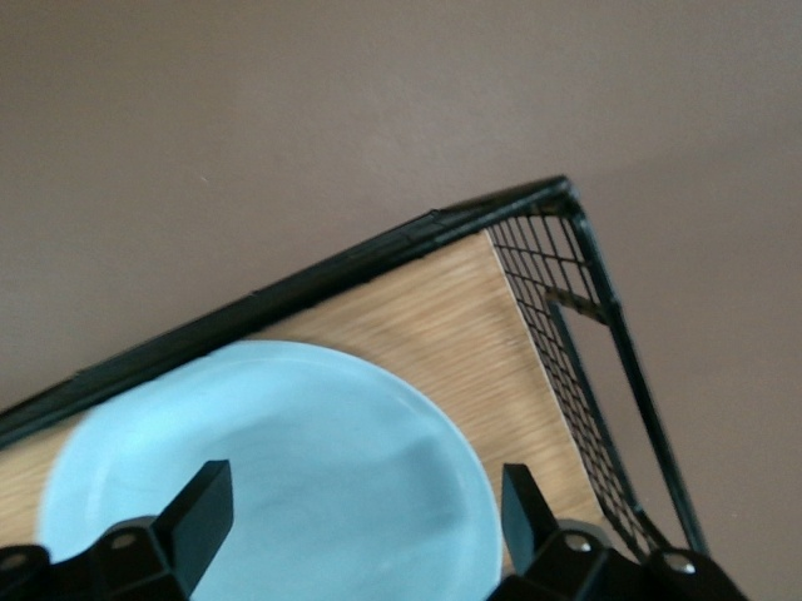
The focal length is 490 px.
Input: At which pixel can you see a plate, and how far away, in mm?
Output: (x=313, y=465), 211 millimetres
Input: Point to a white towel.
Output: I don't see any white towel in this image.
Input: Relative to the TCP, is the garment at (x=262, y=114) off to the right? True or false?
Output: The camera can't see the garment from here.
